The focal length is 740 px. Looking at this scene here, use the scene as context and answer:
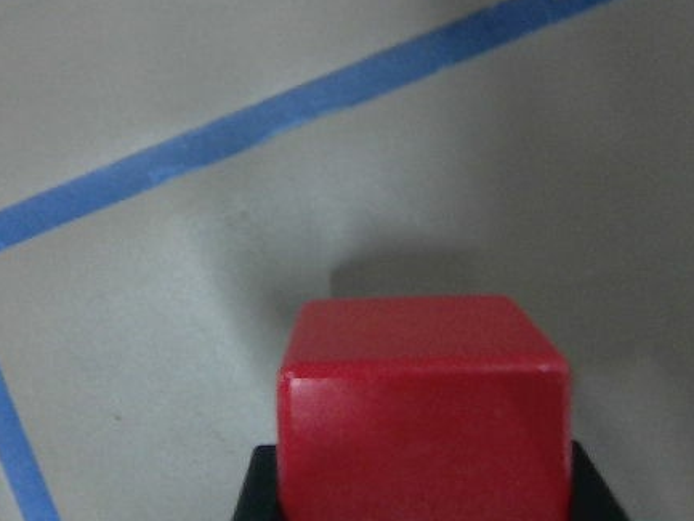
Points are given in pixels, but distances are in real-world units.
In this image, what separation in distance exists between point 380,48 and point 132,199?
75mm

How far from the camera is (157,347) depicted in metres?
0.20

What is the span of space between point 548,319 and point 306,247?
6.5cm

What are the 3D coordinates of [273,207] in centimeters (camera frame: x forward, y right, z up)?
(19.2, -1.9, 1.4)

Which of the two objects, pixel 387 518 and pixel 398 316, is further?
pixel 398 316

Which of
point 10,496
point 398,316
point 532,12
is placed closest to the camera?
point 398,316

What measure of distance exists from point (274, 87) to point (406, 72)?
34 millimetres

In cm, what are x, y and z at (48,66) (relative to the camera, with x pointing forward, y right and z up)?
(19.2, -7.8, 5.1)

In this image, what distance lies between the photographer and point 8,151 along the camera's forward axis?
0.643 feet

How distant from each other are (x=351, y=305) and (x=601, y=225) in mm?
69

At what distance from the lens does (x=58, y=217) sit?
197 mm

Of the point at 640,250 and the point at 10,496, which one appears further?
the point at 10,496

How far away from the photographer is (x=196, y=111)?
190 millimetres

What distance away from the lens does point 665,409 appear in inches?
7.51

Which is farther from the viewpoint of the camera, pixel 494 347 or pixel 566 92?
pixel 566 92

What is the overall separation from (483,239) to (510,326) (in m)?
0.05

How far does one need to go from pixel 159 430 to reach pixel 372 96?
10.5 centimetres

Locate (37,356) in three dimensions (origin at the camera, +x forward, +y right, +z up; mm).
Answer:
(203, -83, -26)

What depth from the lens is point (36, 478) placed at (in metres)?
0.21

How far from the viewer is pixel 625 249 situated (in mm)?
186

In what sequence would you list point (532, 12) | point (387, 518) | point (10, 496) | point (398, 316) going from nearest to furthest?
point (387, 518) < point (398, 316) < point (532, 12) < point (10, 496)

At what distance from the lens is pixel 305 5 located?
0.18m

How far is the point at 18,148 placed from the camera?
0.642 ft
